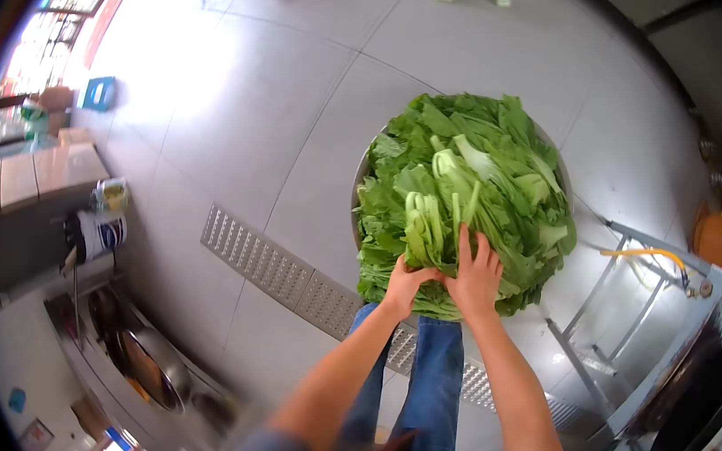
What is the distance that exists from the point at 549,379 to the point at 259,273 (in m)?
1.61

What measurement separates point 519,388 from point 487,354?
79 mm

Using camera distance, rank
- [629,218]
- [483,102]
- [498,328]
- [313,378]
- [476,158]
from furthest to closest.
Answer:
1. [629,218]
2. [483,102]
3. [476,158]
4. [498,328]
5. [313,378]

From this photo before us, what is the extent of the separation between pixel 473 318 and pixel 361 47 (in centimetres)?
96.5

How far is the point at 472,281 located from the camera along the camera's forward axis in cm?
41.3

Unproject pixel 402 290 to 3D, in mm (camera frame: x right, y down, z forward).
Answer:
(66, 106, 432)

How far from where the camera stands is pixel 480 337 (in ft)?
1.22

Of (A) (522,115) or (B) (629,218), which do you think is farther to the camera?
(B) (629,218)

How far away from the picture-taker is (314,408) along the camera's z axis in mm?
261

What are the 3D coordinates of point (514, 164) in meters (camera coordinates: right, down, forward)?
(0.367, -0.154, 0.578)

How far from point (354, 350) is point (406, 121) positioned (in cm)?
50.1

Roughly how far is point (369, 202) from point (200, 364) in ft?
5.00

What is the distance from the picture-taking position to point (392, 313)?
1.373ft

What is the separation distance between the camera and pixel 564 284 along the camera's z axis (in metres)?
0.88

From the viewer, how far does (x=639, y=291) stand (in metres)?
0.82

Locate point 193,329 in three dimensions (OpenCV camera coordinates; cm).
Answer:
(-98.0, 57.6, 128.2)

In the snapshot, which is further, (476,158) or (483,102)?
(483,102)

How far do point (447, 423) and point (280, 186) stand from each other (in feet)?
3.25

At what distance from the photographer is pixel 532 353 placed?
1.02m

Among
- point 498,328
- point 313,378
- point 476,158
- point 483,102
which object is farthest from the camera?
point 483,102

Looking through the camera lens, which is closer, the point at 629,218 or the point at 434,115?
the point at 434,115

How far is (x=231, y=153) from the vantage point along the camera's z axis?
1086mm

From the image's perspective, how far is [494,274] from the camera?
0.42 meters
